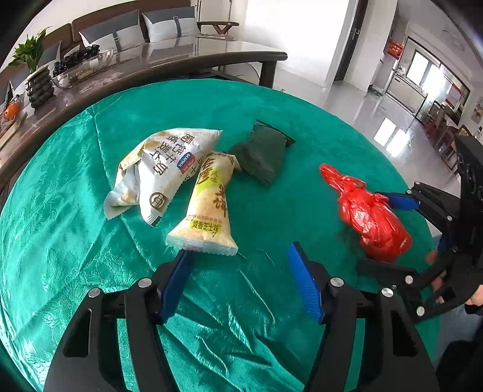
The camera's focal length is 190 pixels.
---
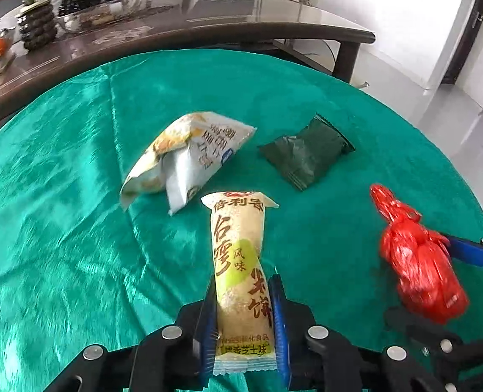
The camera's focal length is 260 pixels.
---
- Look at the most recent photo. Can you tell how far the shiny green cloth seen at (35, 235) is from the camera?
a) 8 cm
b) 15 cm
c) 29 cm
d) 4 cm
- b
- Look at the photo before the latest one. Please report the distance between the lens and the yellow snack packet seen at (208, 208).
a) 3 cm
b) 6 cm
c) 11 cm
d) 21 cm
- c
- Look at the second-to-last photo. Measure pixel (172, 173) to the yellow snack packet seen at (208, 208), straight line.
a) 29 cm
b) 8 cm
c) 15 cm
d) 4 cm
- d
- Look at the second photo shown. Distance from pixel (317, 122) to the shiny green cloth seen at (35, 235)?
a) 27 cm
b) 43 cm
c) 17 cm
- a
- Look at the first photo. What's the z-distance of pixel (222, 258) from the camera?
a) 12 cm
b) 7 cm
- a
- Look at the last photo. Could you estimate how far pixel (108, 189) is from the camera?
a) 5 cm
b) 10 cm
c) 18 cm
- c
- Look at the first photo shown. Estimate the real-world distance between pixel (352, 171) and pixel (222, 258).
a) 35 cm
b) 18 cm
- b
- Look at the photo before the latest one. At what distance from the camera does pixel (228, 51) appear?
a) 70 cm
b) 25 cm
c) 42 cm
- c
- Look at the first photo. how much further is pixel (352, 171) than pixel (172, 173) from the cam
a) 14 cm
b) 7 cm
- b
